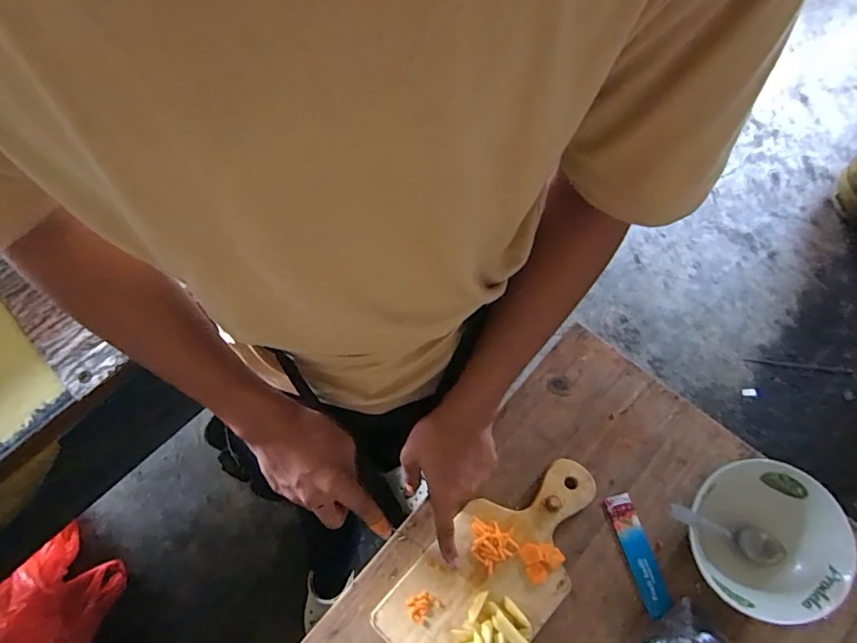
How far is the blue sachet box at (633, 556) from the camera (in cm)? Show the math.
Endpoints: (614, 495), (663, 617)
Actual size ≈ 14.8 cm
Size in pixels = √((663 - 614)² + (617 - 495)²) = 131 px
Focal length ≈ 500 px
Depth = focal length · actual size / size in pixels = 500 · 14.8 / 131 = 56.5 cm
